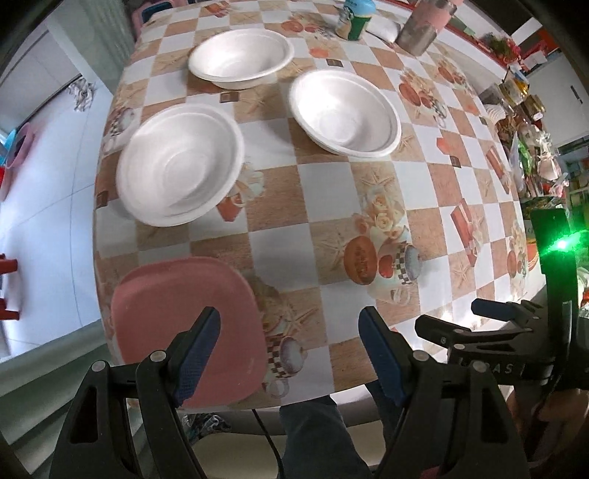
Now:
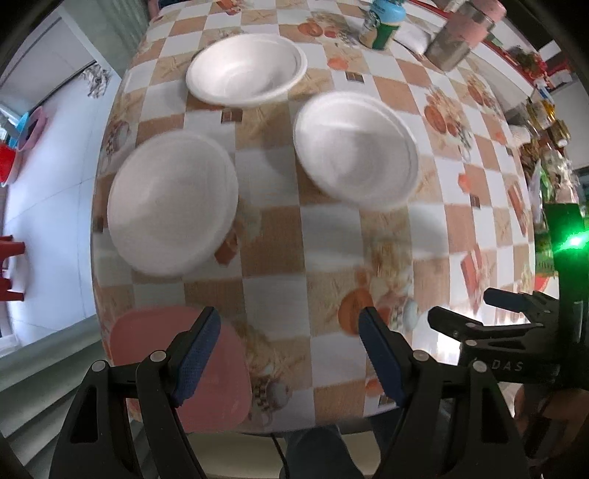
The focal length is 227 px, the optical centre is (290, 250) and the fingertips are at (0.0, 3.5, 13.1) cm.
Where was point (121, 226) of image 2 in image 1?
[131, 188]
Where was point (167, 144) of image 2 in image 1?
[174, 116]
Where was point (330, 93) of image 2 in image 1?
[316, 71]
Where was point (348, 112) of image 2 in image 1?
[333, 86]
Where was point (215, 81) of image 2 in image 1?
[213, 67]
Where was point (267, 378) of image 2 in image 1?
[280, 338]
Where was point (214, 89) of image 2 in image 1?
[213, 75]
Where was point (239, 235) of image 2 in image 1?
[243, 194]
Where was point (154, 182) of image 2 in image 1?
[161, 150]
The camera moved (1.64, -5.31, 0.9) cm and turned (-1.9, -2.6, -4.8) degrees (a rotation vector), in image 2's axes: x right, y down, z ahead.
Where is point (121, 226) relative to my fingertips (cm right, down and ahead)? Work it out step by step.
Match in image 1: (131, 188)
Lens distortion: too large to triangulate
Depth by eye ≈ 16.1 cm
Right of the camera ≈ -15.1 cm
Down from the camera ≈ -2.2 cm
From the fingertips = (right, down, depth) - fingertips = (-15.1, -2.2, 16.1) - (0.0, 3.5, 13.1) = (-15.1, -5.7, 3.0) cm
Between the fingers? no
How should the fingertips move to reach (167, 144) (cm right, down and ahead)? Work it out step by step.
Match in image 1: (174, 116)
Lens distortion: too large to triangulate
Depth by eye ≈ 16.5 cm
Right of the camera ≈ -11.0 cm
Down from the camera ≈ -9.5 cm
From the fingertips = (right, down, depth) - fingertips = (-11.0, -9.5, 16.5) - (0.0, 3.5, 13.1) = (-11.0, -13.0, 3.4) cm
Between the fingers? no
